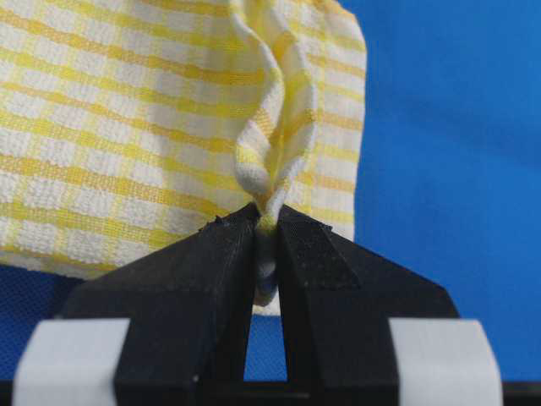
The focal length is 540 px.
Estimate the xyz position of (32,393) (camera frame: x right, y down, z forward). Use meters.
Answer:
(-0.027, 0.023, 0.064)

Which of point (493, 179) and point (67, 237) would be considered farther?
point (493, 179)

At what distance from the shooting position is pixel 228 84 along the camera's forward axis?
19.1 centimetres

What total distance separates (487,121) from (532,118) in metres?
0.026

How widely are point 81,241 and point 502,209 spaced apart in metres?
0.175

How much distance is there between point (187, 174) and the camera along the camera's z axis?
0.184 metres

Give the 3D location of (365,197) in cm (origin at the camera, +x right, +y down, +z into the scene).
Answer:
(4.2, -0.1, 21.7)

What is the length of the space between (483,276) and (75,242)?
0.161m

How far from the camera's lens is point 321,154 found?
0.194 meters

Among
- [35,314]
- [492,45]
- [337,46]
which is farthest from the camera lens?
[492,45]

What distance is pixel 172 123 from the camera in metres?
0.189

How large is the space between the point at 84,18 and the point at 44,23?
1.4 cm

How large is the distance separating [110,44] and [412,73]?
0.429 ft

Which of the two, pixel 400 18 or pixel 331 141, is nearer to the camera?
pixel 331 141

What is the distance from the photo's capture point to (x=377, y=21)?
0.242 metres

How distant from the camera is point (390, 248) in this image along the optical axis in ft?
0.702

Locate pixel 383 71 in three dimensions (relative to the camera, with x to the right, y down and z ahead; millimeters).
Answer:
(54, -56, 236)

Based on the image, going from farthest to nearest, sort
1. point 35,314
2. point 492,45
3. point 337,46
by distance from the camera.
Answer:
point 492,45 > point 337,46 > point 35,314

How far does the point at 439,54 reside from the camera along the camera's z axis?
9.73 inches

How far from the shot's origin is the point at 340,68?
8.11 inches

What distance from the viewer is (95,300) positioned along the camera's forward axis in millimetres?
77

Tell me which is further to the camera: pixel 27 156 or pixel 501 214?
pixel 501 214

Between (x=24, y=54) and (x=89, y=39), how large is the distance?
0.022 m
